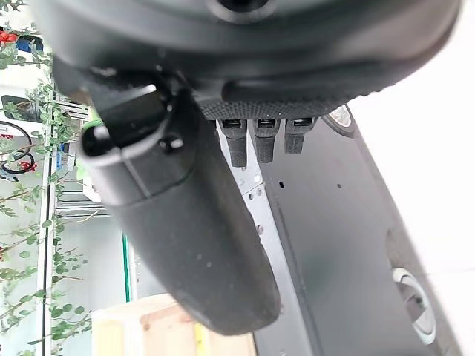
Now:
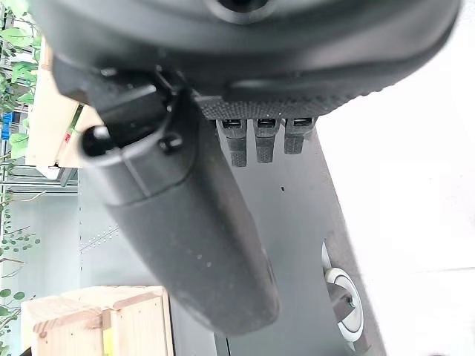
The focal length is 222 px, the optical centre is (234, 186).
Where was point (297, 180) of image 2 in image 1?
[348, 179]
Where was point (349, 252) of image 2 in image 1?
[411, 251]
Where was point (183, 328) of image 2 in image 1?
hidden
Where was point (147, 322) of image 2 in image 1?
hidden
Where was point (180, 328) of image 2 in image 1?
hidden
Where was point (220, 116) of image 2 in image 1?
on the gripper
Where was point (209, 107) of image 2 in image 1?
on the gripper
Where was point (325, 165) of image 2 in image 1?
[372, 164]
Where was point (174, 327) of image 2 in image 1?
hidden
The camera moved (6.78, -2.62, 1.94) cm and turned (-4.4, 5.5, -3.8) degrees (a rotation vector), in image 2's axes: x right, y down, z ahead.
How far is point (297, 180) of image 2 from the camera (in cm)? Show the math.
Same point in image 1: (348, 179)
Lens distortion: small
Without the rotation = (348, 179) rotated by (4.4, -5.5, 3.8) degrees = (323, 169)
Parallax in x = 323 − 297 = 26 px
Pixels from centre = 323 − 234 = 89 px
Depth = (focal length × move right − pixels from centre × move ahead) ÷ parallax = (222 × 6.78 − 89 × 1.94) ÷ 26 = (1505.16 − 172.66) ÷ 26 = 1332.5 ÷ 26 = 51.2 cm
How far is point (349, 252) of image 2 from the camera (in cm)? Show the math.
Same point in image 1: (411, 251)
Lens distortion: small
Without the rotation = (411, 251) rotated by (4.4, -5.5, 3.8) degrees = (372, 239)
Parallax in x = 372 − 349 = 23 px
Pixels from centre = 372 − 234 = 138 px
Depth = (focal length × move right − pixels from centre × move ahead) ÷ parallax = (222 × 6.78 − 138 × 1.94) ÷ 23 = (1505.16 − 267.72) ÷ 23 = 1237.44 ÷ 23 = 53.8 cm
